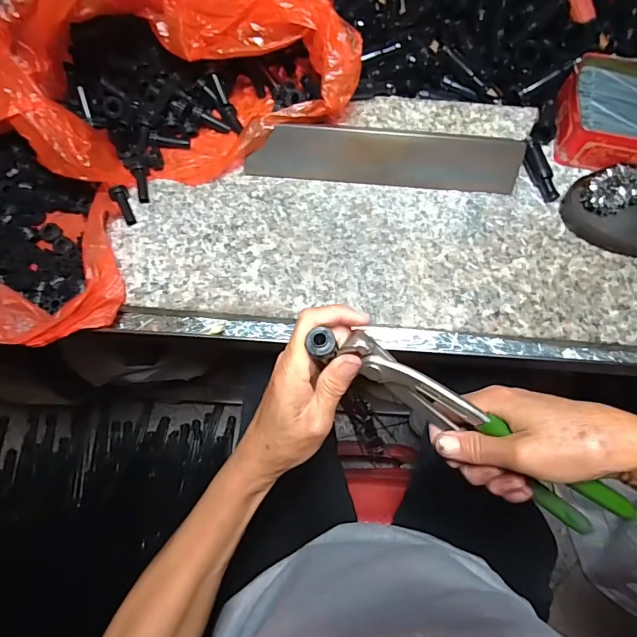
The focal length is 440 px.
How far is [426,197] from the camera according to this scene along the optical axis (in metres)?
0.432

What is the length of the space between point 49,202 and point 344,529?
454 millimetres

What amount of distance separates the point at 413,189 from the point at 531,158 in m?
0.121

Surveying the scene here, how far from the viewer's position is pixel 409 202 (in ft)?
1.410

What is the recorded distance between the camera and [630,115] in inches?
16.98

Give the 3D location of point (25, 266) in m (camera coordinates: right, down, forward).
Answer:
(-0.284, -0.051, 0.422)

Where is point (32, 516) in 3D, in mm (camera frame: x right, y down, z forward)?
(-665, 458, 1028)

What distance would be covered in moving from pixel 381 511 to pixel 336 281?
0.387 m

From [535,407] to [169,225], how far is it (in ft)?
1.135

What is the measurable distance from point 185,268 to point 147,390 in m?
0.755

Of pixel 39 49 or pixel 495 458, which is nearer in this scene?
pixel 495 458

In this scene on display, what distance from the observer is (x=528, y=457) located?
0.247 m

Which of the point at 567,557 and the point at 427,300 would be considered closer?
the point at 427,300

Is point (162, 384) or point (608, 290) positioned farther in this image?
point (162, 384)

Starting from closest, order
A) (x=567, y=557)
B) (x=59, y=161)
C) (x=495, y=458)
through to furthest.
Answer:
1. (x=495, y=458)
2. (x=59, y=161)
3. (x=567, y=557)

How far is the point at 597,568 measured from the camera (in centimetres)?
99.2

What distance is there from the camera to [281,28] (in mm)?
376

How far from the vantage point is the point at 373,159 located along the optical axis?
1.394 ft

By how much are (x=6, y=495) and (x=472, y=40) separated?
128.8cm

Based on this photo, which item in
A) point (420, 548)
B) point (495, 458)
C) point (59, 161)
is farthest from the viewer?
point (420, 548)

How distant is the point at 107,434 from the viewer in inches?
42.58

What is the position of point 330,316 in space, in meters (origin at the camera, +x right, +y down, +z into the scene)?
(0.007, -0.002, 0.279)

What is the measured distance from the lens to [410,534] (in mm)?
451
